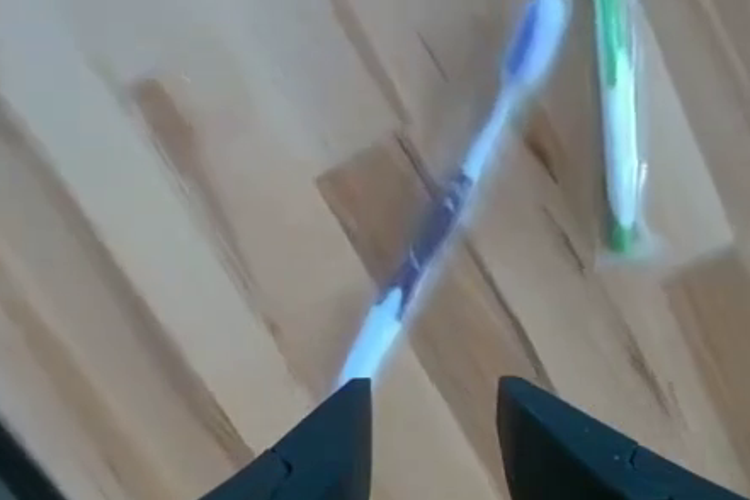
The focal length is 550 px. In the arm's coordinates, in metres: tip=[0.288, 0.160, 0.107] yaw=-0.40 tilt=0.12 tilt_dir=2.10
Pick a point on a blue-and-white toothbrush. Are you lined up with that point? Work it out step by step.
Blue-and-white toothbrush: pixel (439, 227)
Spot straight below the gripper: (444, 265)
Error right in the picture ≈ -0.002 m
Error up in the picture ≈ 0.015 m
Picture right, in the arm's axes = (cos(yaw), sin(yaw)) = (cos(-0.40), sin(-0.40)) = (0.921, -0.389)
Picture up, in the arm's axes = (-sin(yaw), cos(yaw)) = (0.389, 0.921)
Move = error right × picture right + error up × picture up = -0.002 × (0.921, -0.389) + 0.015 × (0.389, 0.921) = (0.004, 0.015) m
Goal = tip + move = (0.288, 0.160) + (0.004, 0.015) = (0.292, 0.175) m
Distance to move = √(0.004² + 0.015²) = 0.016 m
Lined up (within 0.02 m)? 0.016 < 0.02, so yes
